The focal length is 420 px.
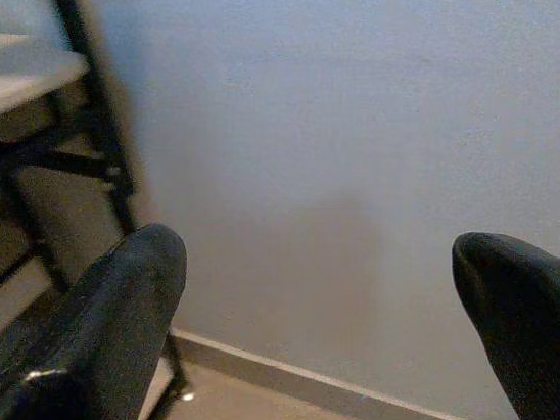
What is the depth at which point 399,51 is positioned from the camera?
1.263 ft

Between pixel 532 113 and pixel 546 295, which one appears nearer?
pixel 546 295

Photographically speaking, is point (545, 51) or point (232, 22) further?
point (232, 22)

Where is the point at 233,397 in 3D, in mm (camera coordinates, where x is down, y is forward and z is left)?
(398, 885, 99)

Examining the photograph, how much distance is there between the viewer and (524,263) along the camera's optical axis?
0.246ft

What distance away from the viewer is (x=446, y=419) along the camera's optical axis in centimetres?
71.9

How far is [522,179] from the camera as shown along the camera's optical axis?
1.355 feet

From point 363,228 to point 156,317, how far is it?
46.6cm

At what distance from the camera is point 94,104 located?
0.474 m

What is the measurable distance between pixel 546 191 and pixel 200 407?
2.526 ft

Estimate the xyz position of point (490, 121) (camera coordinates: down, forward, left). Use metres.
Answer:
(-0.085, 0.392, -0.202)

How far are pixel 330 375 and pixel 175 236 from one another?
2.551 ft

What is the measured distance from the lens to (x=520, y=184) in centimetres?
41.7

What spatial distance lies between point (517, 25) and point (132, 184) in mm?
475

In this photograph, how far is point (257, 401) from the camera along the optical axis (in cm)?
87.2

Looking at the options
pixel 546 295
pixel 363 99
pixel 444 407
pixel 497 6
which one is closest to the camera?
pixel 546 295

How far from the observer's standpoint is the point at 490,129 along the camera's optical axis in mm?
396

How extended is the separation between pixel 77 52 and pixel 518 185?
1.603 feet

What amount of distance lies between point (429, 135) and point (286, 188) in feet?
0.629

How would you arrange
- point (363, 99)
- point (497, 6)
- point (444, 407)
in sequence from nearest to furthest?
point (497, 6)
point (363, 99)
point (444, 407)

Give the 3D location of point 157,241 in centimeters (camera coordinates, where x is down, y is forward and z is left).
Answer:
(0.7, 8.8, 2.6)

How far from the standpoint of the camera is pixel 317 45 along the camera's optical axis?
411 mm

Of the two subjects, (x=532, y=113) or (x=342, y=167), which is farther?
(x=342, y=167)
